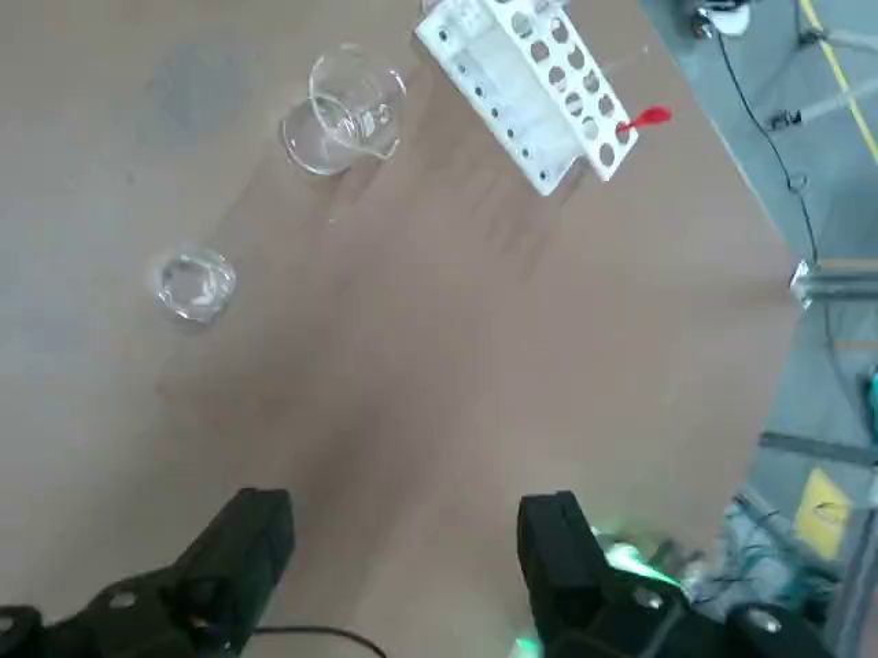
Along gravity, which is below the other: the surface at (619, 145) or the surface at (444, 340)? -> the surface at (444, 340)
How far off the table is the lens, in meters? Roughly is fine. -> 0.46 m
